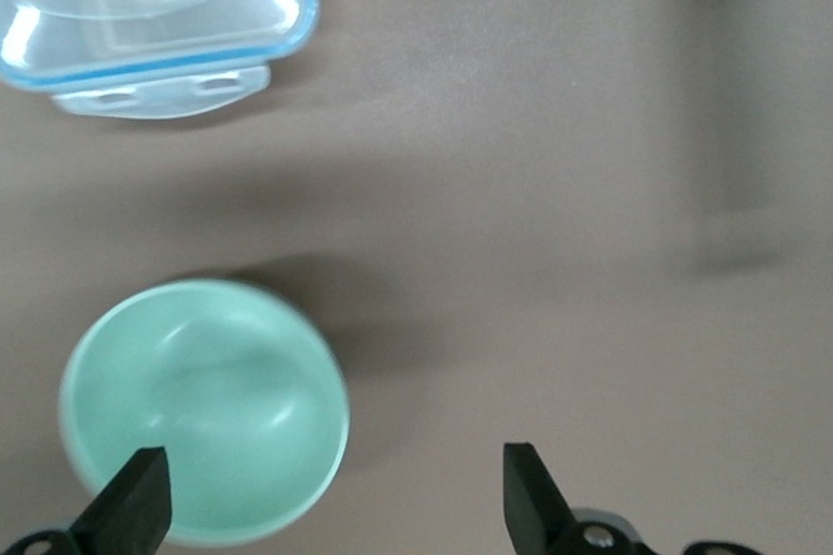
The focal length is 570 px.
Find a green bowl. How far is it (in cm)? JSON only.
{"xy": [209, 371], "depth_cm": 30.7}
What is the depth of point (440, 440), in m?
0.323
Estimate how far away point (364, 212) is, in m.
0.295
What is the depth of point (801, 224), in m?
0.299
